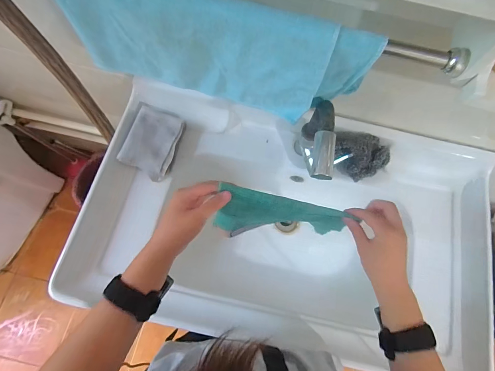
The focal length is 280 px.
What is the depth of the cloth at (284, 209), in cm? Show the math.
Edges: (219, 185), (358, 219)
True span ≈ 23.8 cm
Span in pixels = √((358 - 219)² + (219 - 185)²) = 143 px
Depth = focal length · true span / span in pixels = 280 · 23.8 / 143 = 46.6 cm
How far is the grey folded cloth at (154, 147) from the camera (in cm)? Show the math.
Edges: (177, 116), (150, 179)
True span ≈ 14.9 cm
Span in pixels = √((177 - 150)² + (179 - 116)²) = 69 px
Depth = focal length · true span / span in pixels = 280 · 14.9 / 69 = 60.5 cm
